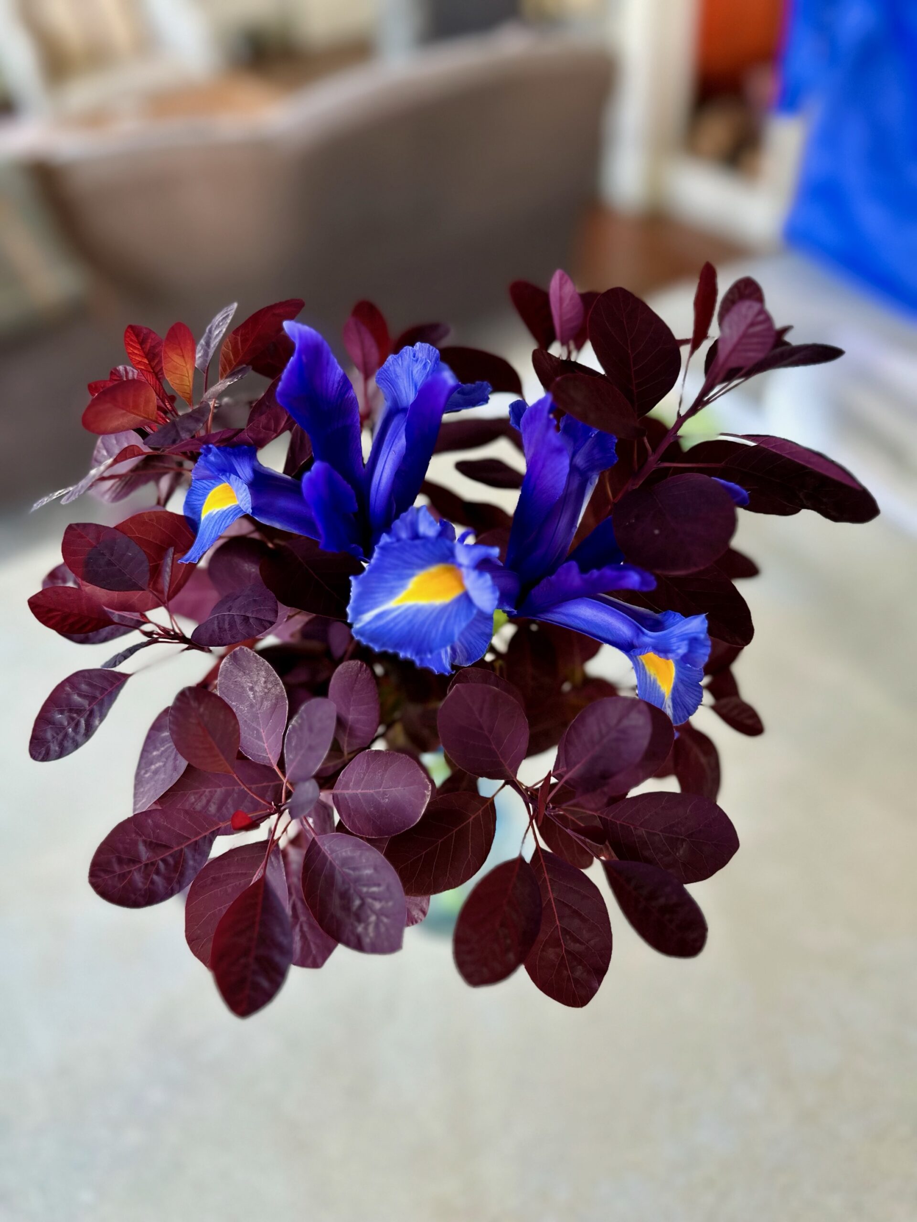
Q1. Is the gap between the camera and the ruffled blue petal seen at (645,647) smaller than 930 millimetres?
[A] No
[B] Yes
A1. [B]

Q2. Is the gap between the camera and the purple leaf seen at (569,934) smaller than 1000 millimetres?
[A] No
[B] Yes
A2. [B]

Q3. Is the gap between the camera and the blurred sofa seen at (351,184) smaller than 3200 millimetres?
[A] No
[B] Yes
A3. [B]

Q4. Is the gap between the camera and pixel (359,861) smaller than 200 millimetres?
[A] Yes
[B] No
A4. [B]

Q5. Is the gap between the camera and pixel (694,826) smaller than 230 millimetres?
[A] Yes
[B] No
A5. [B]

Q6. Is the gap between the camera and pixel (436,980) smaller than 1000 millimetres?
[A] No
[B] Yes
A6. [B]

